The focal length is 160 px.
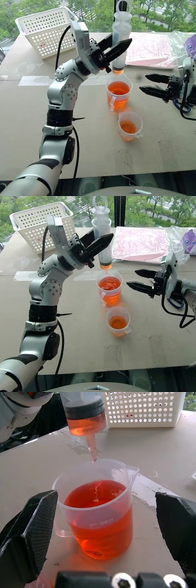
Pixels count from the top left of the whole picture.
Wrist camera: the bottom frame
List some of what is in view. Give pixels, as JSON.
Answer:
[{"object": "larger cup", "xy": [98, 515]}, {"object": "little red liquid", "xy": [86, 424]}]

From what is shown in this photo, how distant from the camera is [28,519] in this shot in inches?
2.55

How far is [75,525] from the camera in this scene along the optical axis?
18.0cm

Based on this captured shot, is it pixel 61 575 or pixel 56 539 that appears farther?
pixel 56 539

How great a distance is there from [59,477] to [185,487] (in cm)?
20.5

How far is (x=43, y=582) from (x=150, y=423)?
478 mm

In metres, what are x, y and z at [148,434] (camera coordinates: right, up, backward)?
(0.137, 0.152, -0.449)

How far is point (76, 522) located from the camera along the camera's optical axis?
174mm

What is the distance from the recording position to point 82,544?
0.661 feet

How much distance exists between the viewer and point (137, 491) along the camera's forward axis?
11.45 inches

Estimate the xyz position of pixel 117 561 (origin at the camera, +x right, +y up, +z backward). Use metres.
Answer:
(0.024, -0.089, -0.199)

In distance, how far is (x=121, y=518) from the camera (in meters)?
0.179

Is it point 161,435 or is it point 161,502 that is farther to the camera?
point 161,435

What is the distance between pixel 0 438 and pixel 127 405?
1.281ft

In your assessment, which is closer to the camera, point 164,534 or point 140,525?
point 164,534

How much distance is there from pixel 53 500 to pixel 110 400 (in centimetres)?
49.4

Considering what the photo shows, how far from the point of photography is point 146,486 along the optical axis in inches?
11.60

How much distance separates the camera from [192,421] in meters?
0.448
